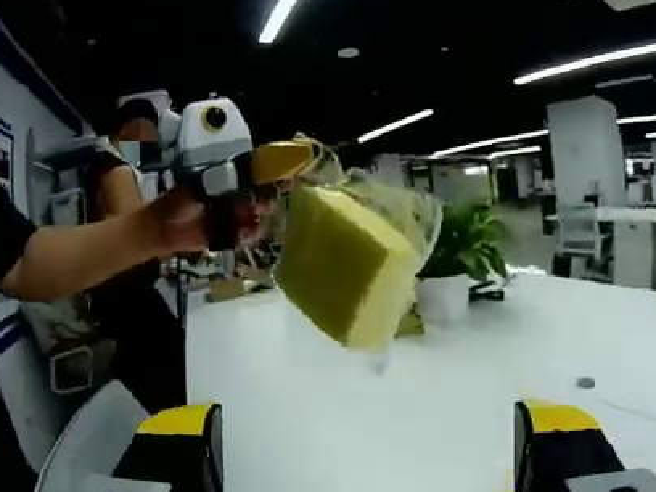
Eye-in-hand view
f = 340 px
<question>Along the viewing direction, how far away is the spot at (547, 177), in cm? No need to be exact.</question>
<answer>Roughly 457 cm</answer>
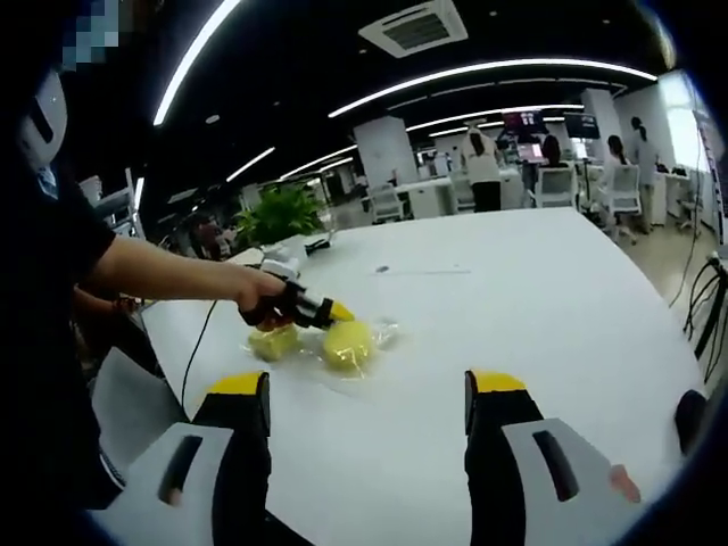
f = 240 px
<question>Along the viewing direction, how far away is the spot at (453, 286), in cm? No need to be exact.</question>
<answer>Roughly 49 cm</answer>
